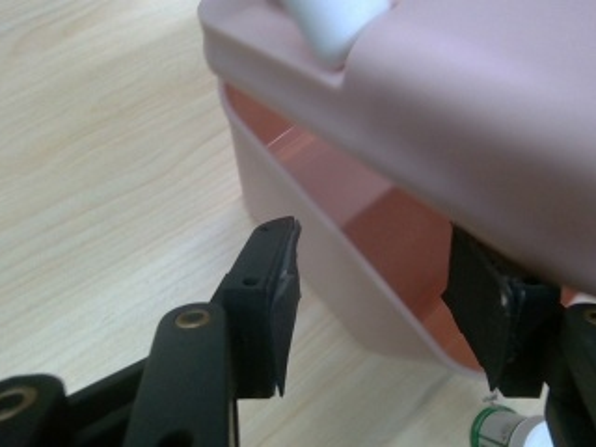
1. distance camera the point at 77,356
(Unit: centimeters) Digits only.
23.7
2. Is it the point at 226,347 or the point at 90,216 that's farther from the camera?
point at 90,216
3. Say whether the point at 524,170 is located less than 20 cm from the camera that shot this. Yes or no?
Yes.
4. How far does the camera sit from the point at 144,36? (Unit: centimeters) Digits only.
29.9
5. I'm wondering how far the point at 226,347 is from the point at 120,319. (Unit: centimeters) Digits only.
20.5
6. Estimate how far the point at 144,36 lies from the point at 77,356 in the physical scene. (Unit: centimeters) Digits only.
21.8
